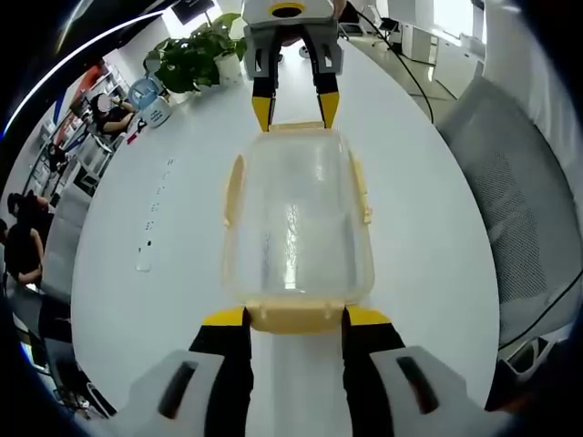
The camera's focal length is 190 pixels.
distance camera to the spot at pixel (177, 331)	8.4 inches
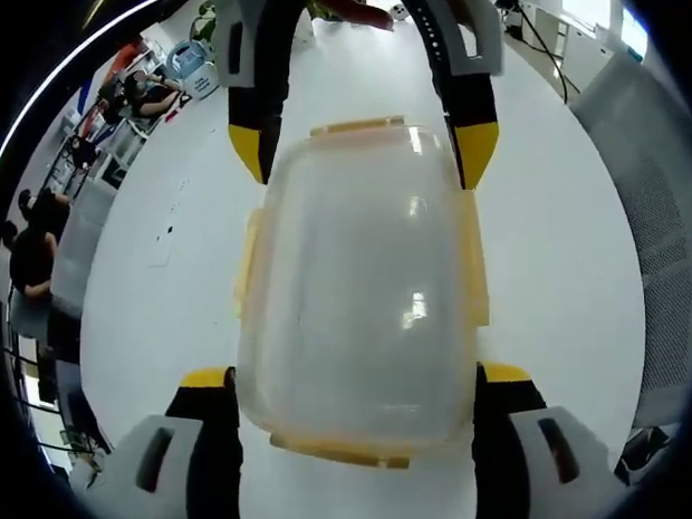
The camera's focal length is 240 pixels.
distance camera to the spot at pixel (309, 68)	13.2 inches
